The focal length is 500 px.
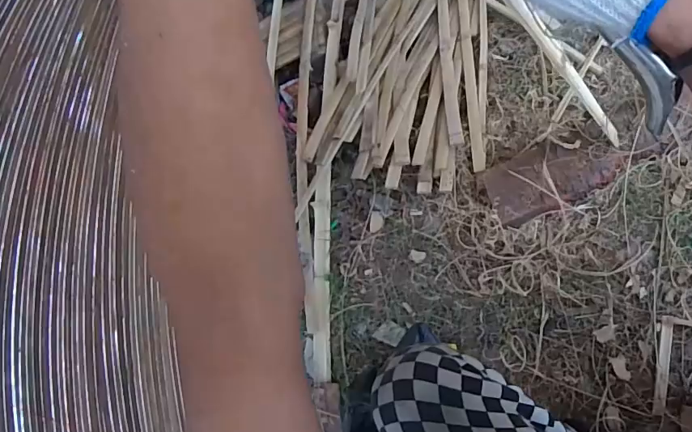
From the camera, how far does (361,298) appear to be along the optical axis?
37.29 inches

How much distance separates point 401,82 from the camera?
3.546 feet

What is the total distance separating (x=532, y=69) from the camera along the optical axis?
0.96 m

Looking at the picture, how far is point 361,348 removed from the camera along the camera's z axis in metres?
0.92

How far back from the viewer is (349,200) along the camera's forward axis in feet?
3.50
